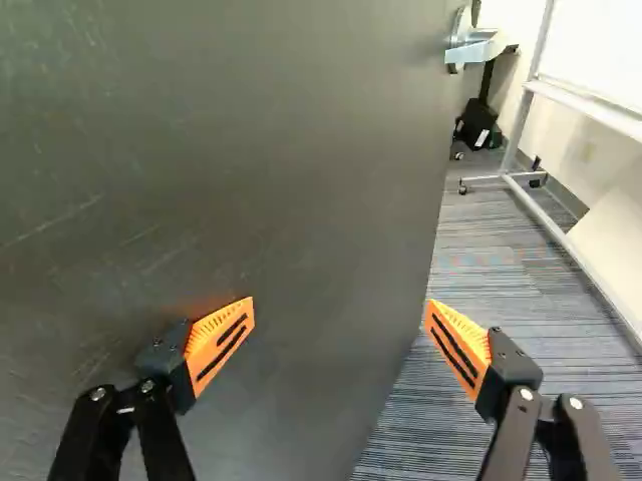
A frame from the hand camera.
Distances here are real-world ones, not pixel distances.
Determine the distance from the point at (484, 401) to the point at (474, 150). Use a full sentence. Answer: Measured in 3D, the distance from the point at (484, 401) to the point at (474, 150) is 2.71 m.
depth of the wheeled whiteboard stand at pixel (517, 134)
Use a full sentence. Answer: In this image, the depth of the wheeled whiteboard stand at pixel (517, 134) is roughly 1.48 m.
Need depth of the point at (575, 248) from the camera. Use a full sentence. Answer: Measured from the camera, the point at (575, 248) is 1.13 m away.
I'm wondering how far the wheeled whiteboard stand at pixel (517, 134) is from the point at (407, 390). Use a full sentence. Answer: Taking depth into account, the point at (407, 390) and the wheeled whiteboard stand at pixel (517, 134) are 1.65 m apart.
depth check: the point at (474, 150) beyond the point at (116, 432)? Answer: yes
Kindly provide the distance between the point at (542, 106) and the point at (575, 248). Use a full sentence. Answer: As the crow flies, the point at (542, 106) to the point at (575, 248) is 1.15 m.
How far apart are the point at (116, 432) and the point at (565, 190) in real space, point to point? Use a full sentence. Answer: The real-world distance between the point at (116, 432) and the point at (565, 190) is approximately 2.14 m.
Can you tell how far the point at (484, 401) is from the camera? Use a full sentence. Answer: The z-distance from the camera to the point at (484, 401) is 0.11 m.
